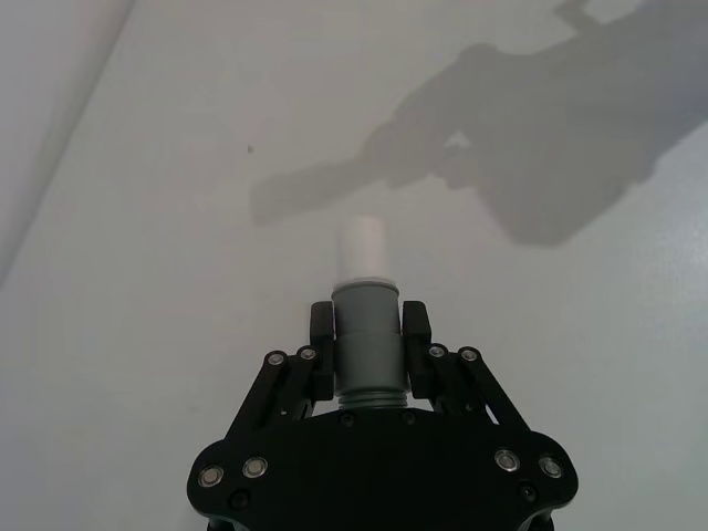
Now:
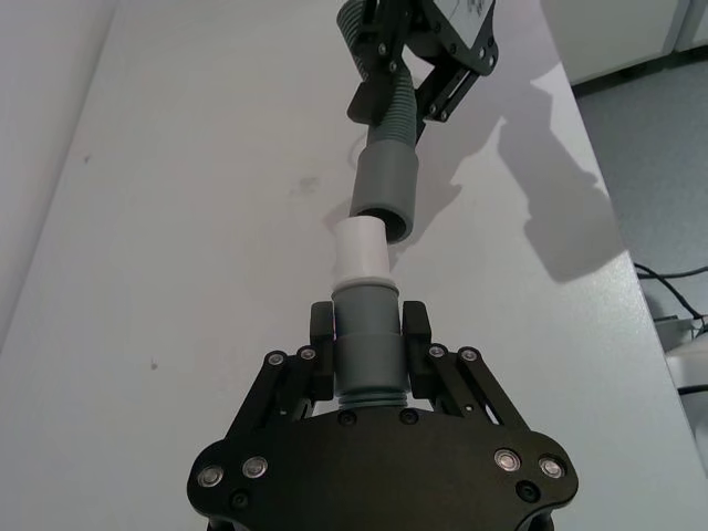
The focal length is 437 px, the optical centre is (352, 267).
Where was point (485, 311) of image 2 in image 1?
[685, 200]
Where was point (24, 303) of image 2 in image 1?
[135, 56]
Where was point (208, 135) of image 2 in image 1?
out of view
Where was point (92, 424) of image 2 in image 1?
[185, 198]
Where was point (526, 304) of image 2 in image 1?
out of view
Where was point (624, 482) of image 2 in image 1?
out of view
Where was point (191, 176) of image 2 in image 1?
out of view
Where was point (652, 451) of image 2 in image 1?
out of view
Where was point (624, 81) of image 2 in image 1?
out of view
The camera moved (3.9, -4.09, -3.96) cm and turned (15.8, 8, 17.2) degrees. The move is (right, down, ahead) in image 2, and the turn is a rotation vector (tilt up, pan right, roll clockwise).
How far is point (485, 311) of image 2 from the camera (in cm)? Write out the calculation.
In image 1: (685, 200)
Lens distortion: small
With the camera's turn undone = (685, 200) rotated by (-15.8, -8, -17.2) degrees = (577, 244)
Shift in x = 577 - 485 = 92 px
Pixels from centre = 577 - 352 = 225 px
Depth = (focal length * move right - pixels from centre * move ahead) / shift = (437 * 3.9 - 225 * (-3.96)) / 92 = (1704.3 - (-891)) / 92 = 2595.3 / 92 = 28.2 cm
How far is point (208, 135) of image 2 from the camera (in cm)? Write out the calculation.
In image 1: out of view, so can't triangulate
Depth ~ 42.2 cm
